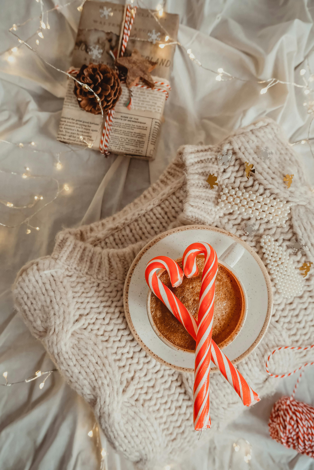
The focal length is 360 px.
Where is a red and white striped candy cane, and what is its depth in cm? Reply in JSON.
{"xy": [202, 328], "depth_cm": 30.9}
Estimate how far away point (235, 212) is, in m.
0.399
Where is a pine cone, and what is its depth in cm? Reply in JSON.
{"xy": [100, 87], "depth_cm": 46.0}
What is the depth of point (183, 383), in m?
0.402
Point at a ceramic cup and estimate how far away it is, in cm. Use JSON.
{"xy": [228, 264], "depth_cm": 35.3}
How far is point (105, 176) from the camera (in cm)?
50.7
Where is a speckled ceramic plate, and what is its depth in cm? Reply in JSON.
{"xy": [175, 250], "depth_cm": 36.4}
